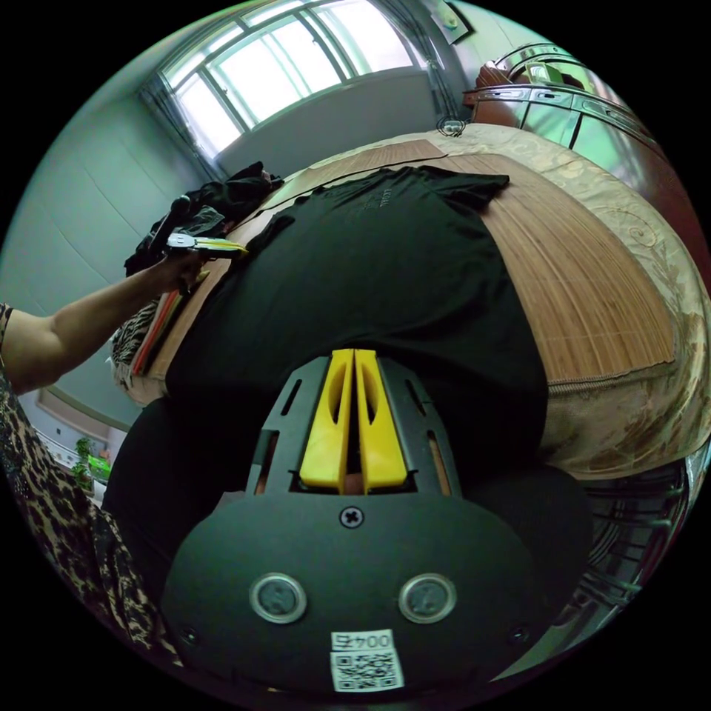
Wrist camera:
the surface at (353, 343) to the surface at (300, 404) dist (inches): 4.9
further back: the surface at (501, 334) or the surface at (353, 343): surface at (353, 343)
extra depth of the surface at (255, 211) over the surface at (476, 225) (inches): 24.0
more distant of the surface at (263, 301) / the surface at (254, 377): surface at (263, 301)
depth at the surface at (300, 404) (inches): 3.2
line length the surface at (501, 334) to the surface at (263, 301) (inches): 13.0
